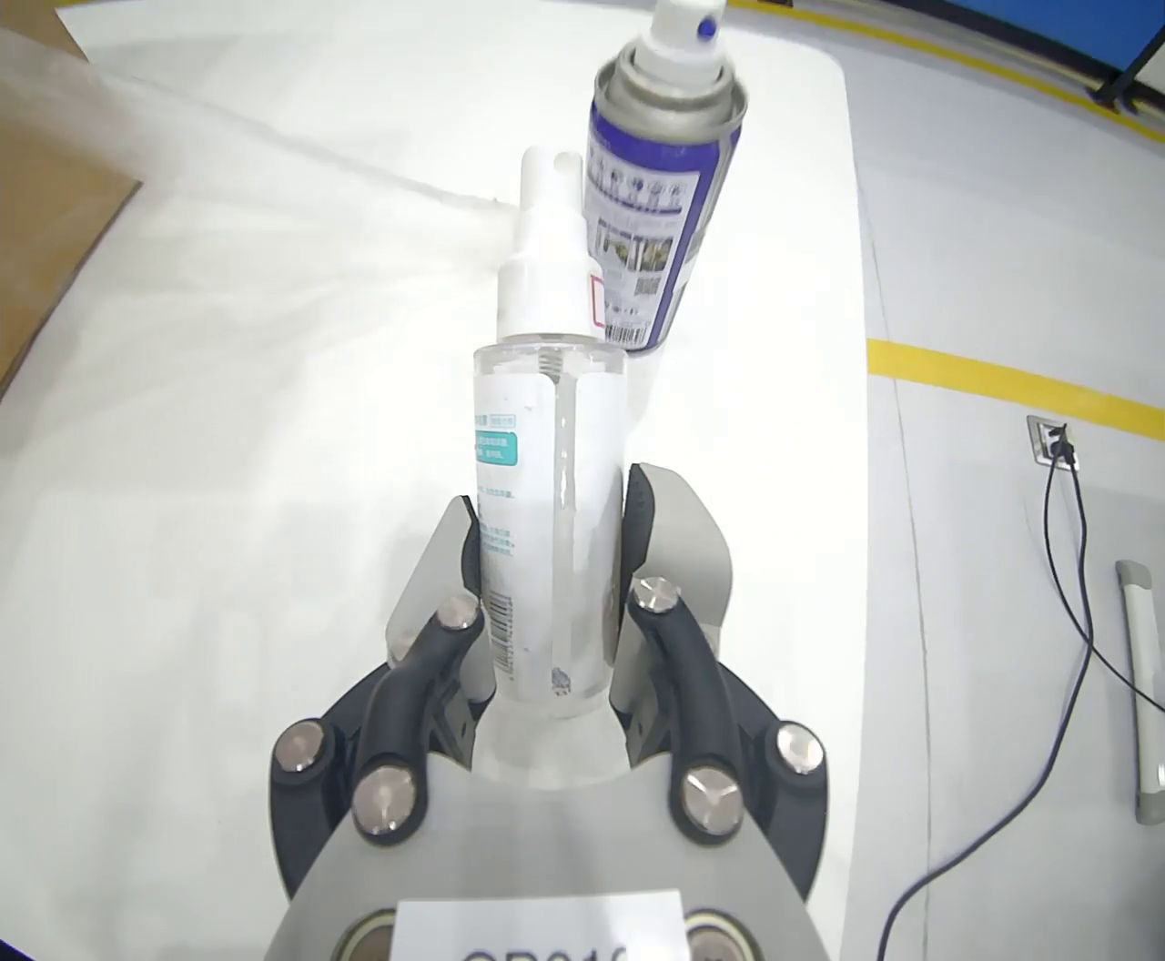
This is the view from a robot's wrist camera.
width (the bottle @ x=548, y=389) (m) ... 0.034
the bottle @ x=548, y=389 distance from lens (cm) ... 9.2
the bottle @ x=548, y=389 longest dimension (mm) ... 135
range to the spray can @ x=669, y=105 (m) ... 0.107
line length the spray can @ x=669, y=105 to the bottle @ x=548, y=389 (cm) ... 8.4
